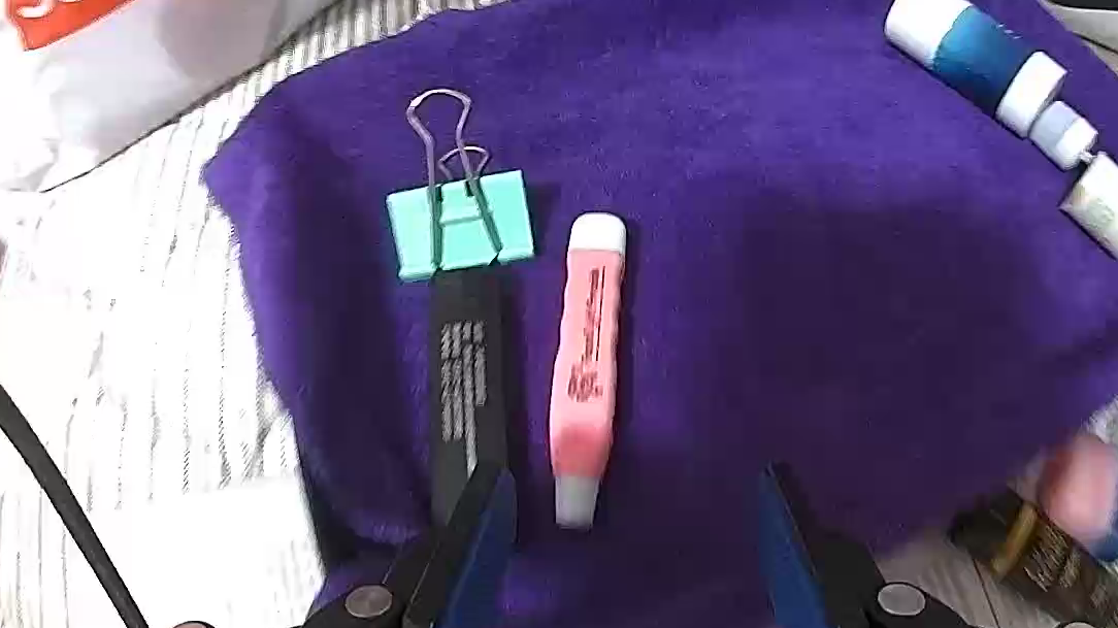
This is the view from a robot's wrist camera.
In the image, the purple fleece towel at (746, 221) is, relative to the black bar at (468, 374), on the right.
In the camera's frame, moving the pink plastic flashlight pen at (587, 349) to where the black bar at (468, 374) is takes 31mm to the left, 7mm down and 3mm back.
For the purple fleece towel at (746, 221) versus the black bar at (468, 374) in the camera frame, the vertical direction is up.
